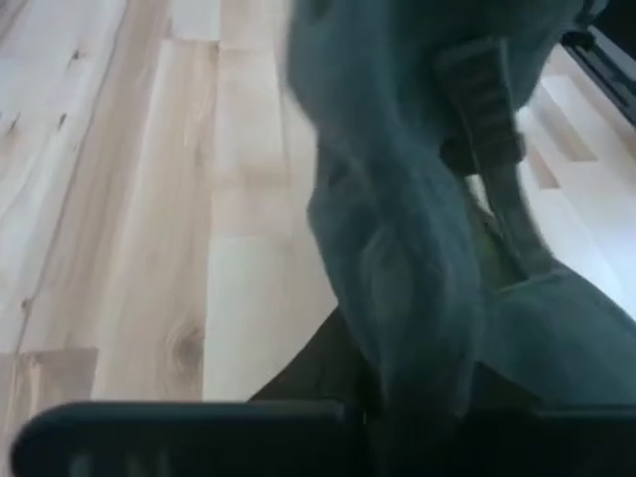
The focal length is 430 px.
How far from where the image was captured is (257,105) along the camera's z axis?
12.11 inches

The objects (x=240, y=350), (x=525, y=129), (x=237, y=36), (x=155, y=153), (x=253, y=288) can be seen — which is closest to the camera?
(x=240, y=350)

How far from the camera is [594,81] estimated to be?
1.231 feet

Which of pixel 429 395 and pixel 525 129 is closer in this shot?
pixel 429 395

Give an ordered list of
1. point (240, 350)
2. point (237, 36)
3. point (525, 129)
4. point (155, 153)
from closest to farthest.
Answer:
1. point (240, 350)
2. point (155, 153)
3. point (525, 129)
4. point (237, 36)

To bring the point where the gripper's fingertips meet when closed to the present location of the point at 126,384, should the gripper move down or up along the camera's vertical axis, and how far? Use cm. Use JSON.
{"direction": "down", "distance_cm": 4.2}

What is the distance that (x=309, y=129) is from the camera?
0.976ft

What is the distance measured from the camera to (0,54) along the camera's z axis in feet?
1.039

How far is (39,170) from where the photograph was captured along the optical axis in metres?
0.253

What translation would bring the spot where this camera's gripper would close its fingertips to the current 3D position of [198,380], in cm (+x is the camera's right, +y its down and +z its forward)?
(-6.5, 4.1, 7.7)

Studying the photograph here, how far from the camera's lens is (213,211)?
245 millimetres

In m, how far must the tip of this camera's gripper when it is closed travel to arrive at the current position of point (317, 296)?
0.109

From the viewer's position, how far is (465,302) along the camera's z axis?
6.9 cm

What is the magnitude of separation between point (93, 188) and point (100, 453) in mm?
242

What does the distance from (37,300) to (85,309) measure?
0.023 meters

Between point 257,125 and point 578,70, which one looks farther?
point 578,70

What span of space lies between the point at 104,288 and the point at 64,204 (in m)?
0.063

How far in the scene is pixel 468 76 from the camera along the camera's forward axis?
0.086 metres

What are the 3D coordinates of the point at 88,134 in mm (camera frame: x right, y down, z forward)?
(-145, -66, 274)

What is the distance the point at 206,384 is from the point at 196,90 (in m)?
0.215

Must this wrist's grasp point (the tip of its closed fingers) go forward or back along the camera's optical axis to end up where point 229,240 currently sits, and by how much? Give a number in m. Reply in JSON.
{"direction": "forward", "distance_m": 0.125}

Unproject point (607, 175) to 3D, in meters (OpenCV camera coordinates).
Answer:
(0.206, -0.045, 0.297)

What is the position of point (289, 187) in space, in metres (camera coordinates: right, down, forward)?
(-0.017, -0.031, 0.262)

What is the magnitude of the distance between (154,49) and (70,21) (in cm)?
8.0

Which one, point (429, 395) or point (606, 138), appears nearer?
point (429, 395)

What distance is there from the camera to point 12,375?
0.181 meters

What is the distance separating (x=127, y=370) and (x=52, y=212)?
10.5cm
